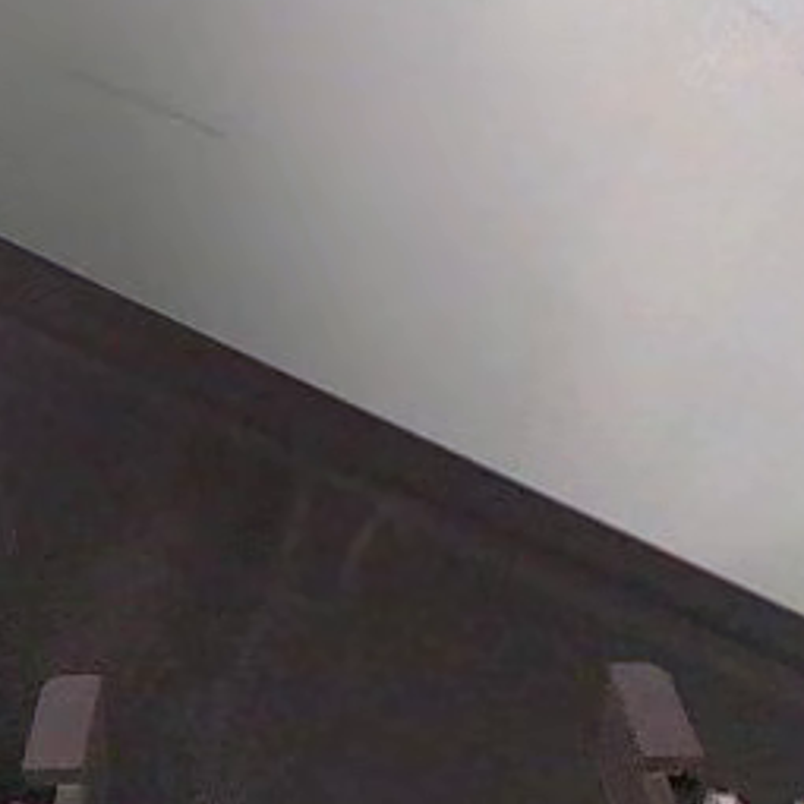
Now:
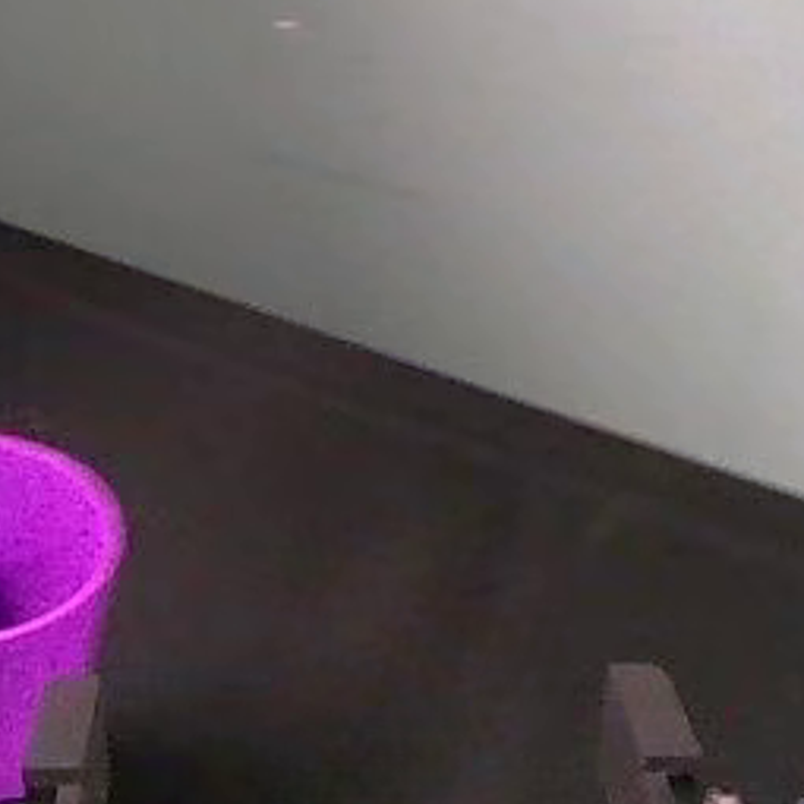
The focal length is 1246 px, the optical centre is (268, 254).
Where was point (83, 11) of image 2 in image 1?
out of view
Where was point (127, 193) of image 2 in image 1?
out of view
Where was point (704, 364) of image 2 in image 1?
[486, 340]
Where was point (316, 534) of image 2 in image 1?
[51, 525]
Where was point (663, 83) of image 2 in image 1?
[483, 46]
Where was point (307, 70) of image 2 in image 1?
out of view
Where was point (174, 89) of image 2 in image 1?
out of view
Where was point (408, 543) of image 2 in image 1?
[155, 542]
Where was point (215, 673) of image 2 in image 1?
out of view
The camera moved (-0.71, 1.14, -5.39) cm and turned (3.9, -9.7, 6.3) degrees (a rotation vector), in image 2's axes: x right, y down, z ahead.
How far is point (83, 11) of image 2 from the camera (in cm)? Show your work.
In image 1: out of view, so can't triangulate
Depth ≈ 83.8 cm
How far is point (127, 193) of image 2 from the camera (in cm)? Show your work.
In image 1: out of view, so can't triangulate
Depth ≈ 87.2 cm
